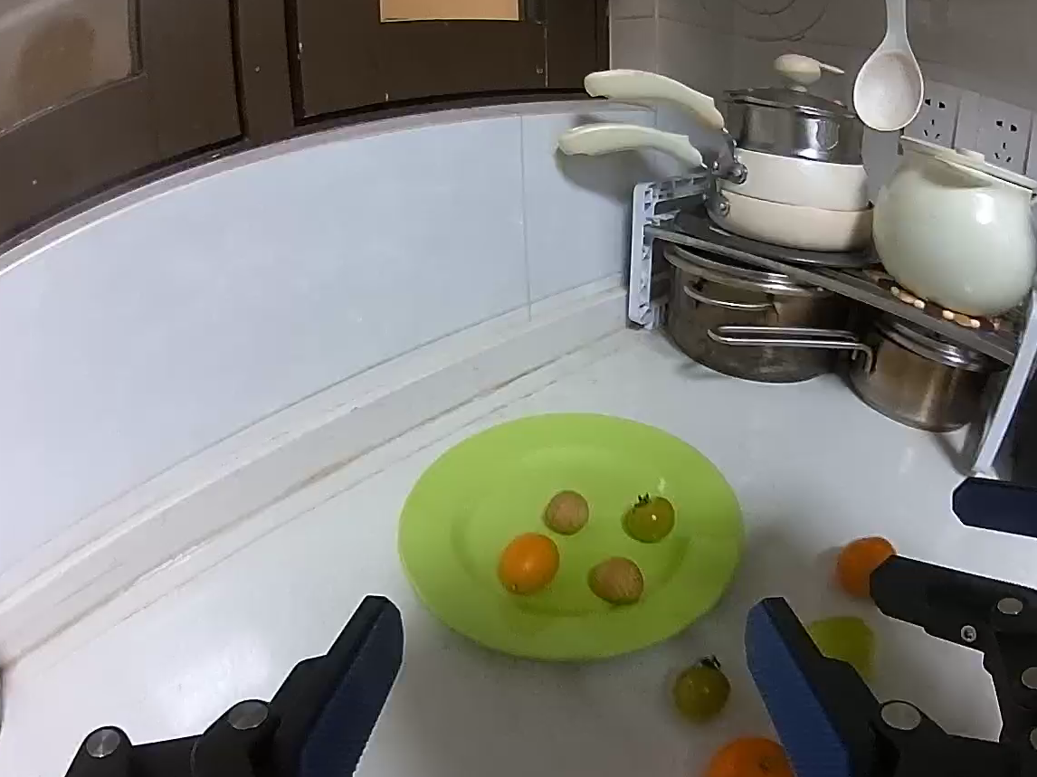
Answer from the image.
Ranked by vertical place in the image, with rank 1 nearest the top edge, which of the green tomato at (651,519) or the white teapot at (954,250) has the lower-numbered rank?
the white teapot
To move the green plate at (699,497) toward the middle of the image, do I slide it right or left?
left
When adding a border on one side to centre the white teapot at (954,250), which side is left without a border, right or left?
left
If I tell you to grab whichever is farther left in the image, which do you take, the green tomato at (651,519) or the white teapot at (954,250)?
the green tomato
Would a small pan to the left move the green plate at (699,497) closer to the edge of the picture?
yes
